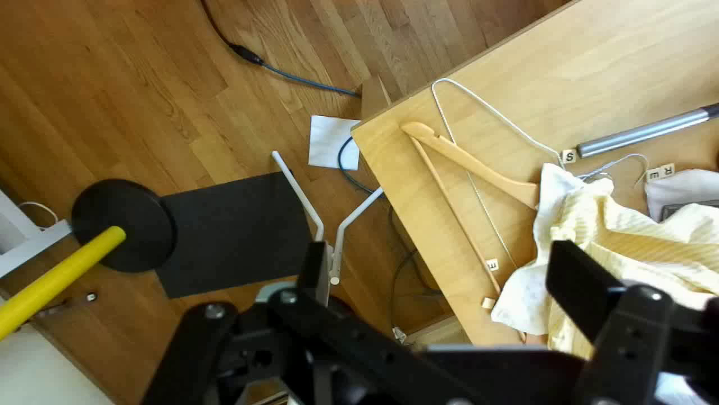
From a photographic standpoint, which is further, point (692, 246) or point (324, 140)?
point (324, 140)

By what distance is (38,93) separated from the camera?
1.31 meters

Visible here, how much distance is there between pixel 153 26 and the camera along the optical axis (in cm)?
122.5

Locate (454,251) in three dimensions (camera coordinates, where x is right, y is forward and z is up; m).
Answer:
(0.144, 0.647, -0.073)

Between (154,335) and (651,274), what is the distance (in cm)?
172.2

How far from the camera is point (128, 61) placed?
1.27 m

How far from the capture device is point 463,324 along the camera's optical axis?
2.304 ft

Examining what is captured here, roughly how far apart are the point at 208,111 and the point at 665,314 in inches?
54.67

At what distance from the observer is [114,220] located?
4.793 feet

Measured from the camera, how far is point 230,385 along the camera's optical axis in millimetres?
110

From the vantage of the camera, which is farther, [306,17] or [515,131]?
[306,17]

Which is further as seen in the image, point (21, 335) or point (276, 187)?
point (21, 335)

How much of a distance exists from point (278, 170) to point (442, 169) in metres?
0.89

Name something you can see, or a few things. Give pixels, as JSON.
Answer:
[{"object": "wooden hanger", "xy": [477, 165]}]

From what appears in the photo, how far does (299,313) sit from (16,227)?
67.85 inches

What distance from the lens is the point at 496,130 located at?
1.878 ft

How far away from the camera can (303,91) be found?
4.236 feet

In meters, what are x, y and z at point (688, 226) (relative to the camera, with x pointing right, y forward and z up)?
(0.422, 0.534, -0.028)
